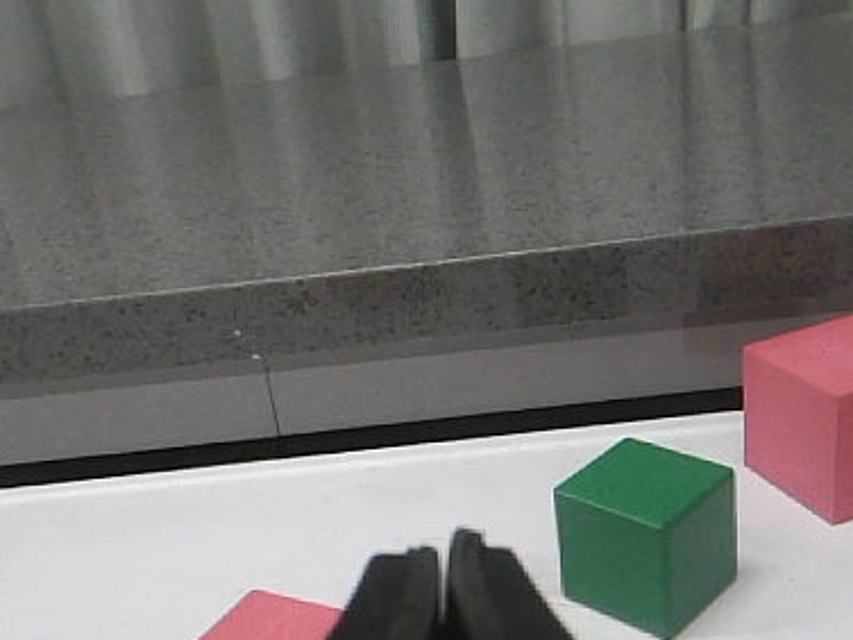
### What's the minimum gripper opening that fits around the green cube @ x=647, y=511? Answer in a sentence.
The breadth of the green cube @ x=647, y=511 is about 2.5 inches.

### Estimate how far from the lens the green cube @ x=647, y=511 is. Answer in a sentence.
Relative to the camera, the green cube @ x=647, y=511 sits at a depth of 15.4 inches.

